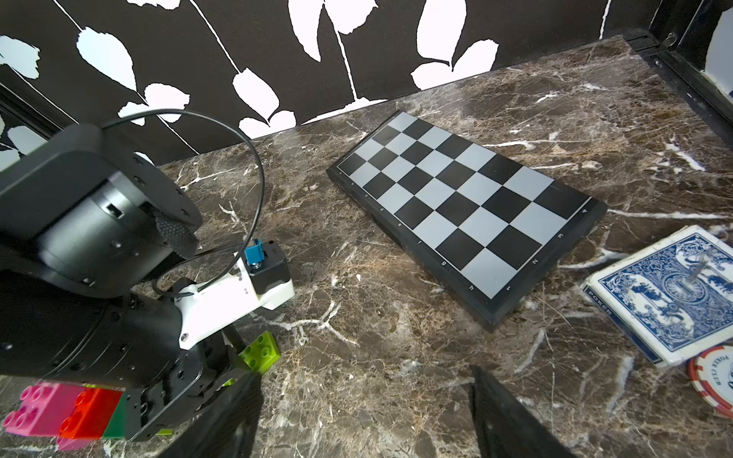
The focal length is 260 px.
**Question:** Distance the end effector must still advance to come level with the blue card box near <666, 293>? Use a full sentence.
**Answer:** Along the gripper's pointing direction, the blue card box near <666, 293> lies ahead of the fingertips by 9.0 cm.

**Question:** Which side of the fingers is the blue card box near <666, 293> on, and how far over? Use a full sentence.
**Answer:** Measured sideways from the fingers, the position of the blue card box near <666, 293> is 22.1 cm to the right.

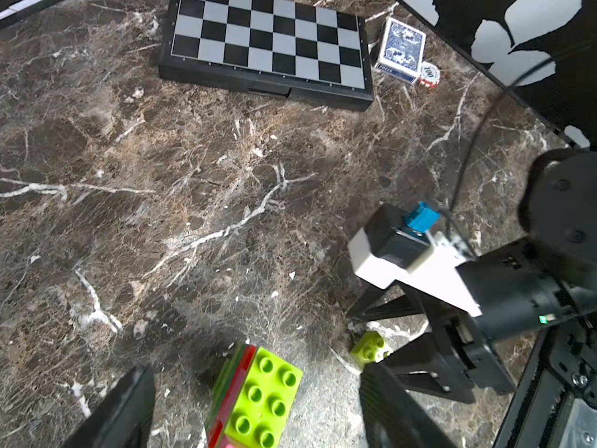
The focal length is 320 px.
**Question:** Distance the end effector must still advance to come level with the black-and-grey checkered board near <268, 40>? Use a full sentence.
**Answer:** Along the gripper's pointing direction, the black-and-grey checkered board near <268, 40> lies ahead of the fingertips by 40.6 cm.

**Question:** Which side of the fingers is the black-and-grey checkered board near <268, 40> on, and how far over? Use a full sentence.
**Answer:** Measured sideways from the fingers, the position of the black-and-grey checkered board near <268, 40> is 2.3 cm to the right.

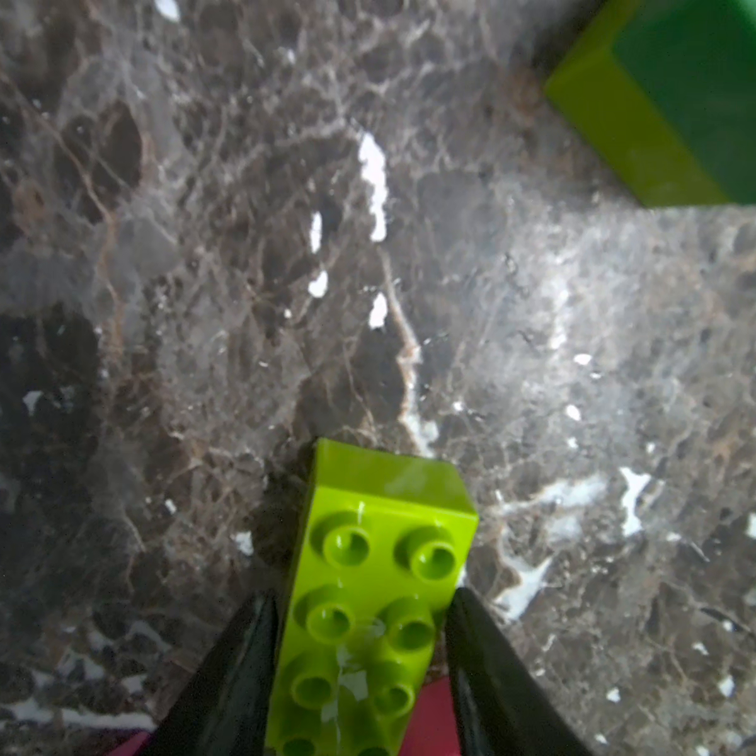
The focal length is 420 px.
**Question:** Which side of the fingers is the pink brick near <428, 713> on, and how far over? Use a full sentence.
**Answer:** Measured sideways from the fingers, the position of the pink brick near <428, 713> is 2.0 cm to the right.

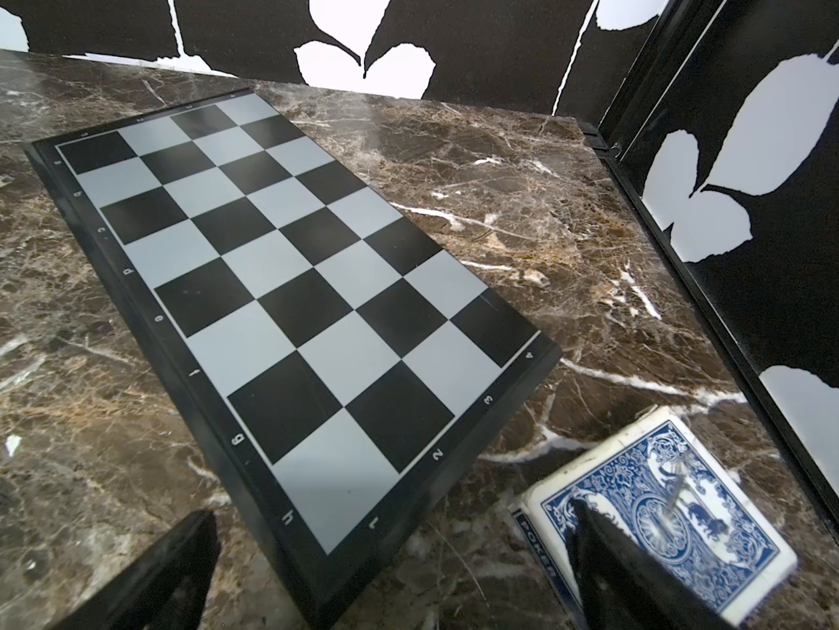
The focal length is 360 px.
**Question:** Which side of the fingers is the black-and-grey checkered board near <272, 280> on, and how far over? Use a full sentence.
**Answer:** Measured sideways from the fingers, the position of the black-and-grey checkered board near <272, 280> is 5.8 cm to the left.

